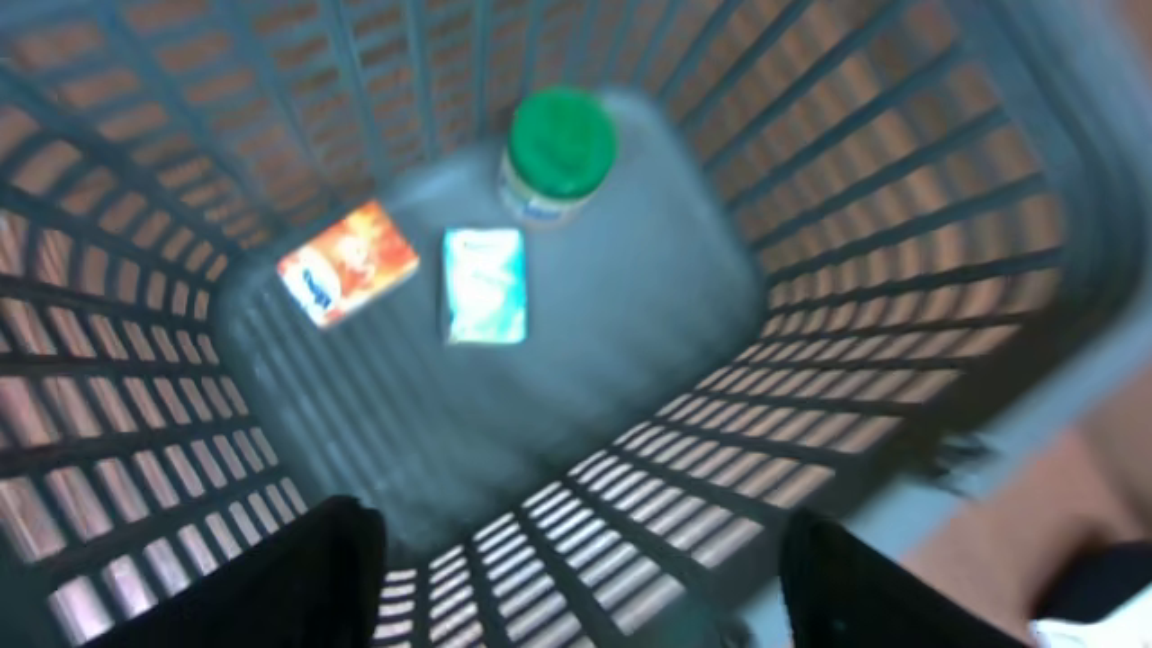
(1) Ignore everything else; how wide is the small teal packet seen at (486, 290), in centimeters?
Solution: 5.2 centimetres
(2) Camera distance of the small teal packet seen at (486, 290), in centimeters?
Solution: 38.5 centimetres
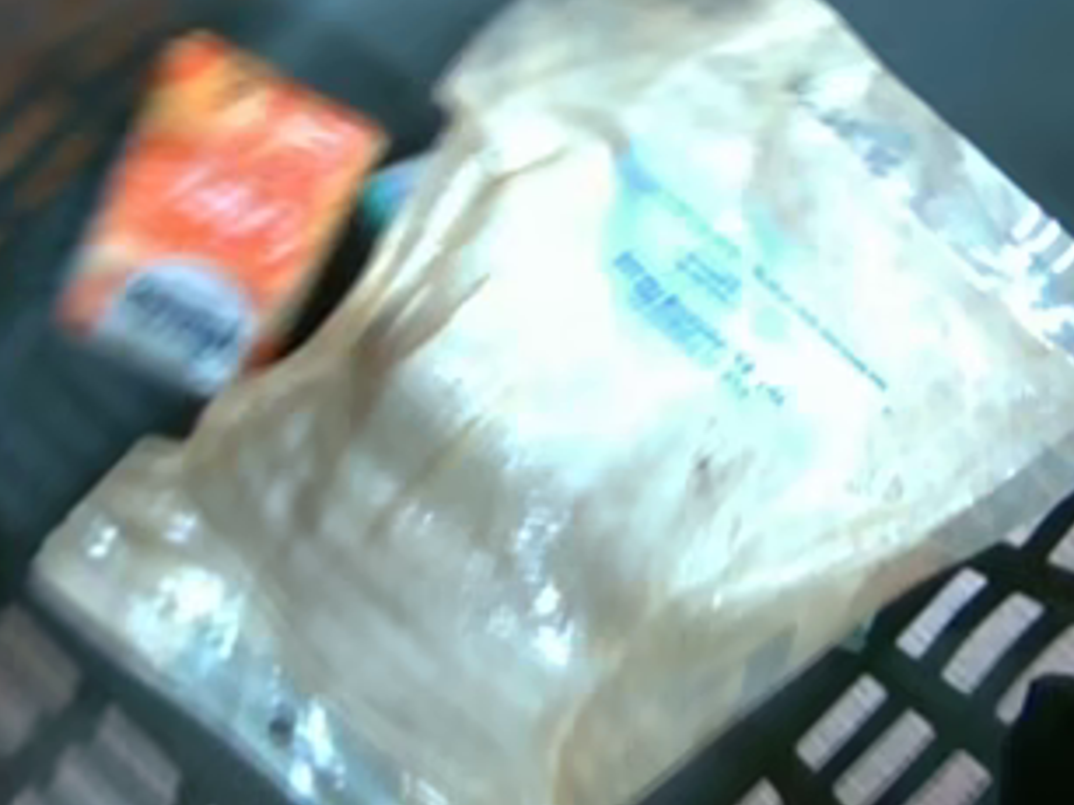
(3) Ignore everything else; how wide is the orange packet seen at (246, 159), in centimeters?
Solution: 5.4 centimetres
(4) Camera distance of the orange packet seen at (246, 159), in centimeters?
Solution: 27.2 centimetres
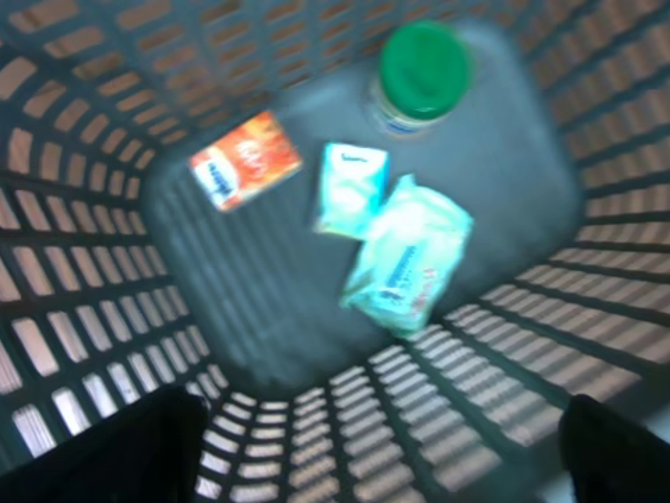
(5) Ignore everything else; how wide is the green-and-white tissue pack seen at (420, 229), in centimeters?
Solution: 7.8 centimetres
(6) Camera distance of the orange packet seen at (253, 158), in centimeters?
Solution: 35.9 centimetres
